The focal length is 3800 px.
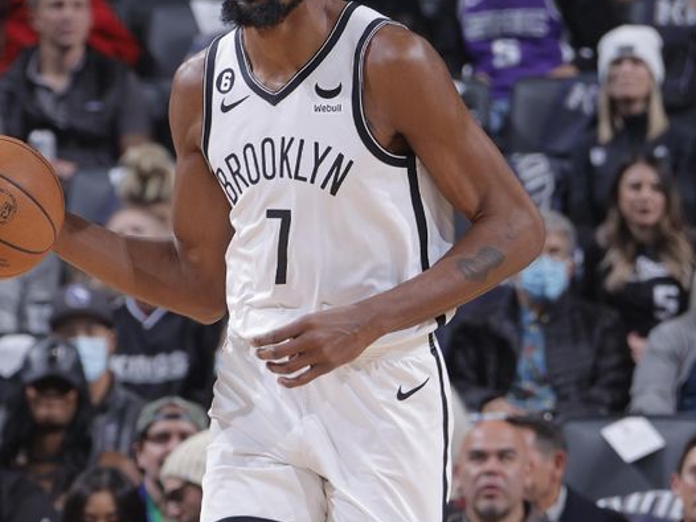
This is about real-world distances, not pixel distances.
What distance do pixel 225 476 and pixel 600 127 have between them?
10.3m

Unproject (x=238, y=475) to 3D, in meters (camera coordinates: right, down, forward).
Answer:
(-0.22, 0.44, 7.85)

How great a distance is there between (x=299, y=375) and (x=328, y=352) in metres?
0.11

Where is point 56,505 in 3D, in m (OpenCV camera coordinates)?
(-1.14, 0.96, 14.90)

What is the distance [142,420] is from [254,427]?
7035mm

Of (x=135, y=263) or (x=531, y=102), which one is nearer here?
(x=135, y=263)

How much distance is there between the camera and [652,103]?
58.9 feet

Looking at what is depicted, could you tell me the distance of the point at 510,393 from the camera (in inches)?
640

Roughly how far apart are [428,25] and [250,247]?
452 inches

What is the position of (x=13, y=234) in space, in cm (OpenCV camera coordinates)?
(-69, -5, 789)

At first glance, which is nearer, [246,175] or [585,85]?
[246,175]

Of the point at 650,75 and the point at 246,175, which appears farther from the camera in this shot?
the point at 650,75

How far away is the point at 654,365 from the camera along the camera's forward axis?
15846 millimetres

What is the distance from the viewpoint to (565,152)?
60.7ft

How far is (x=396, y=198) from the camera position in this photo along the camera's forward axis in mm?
7991

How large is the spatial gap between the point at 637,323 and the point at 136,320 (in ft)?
7.25

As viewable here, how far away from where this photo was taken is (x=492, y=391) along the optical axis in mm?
15861

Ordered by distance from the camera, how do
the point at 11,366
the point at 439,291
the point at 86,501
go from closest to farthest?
the point at 439,291, the point at 86,501, the point at 11,366

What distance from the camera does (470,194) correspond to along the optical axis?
8.05 metres

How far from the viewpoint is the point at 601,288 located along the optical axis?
1690 cm

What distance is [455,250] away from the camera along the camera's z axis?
791 cm

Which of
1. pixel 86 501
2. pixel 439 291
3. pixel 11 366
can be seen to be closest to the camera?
pixel 439 291

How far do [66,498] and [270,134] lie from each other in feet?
19.5
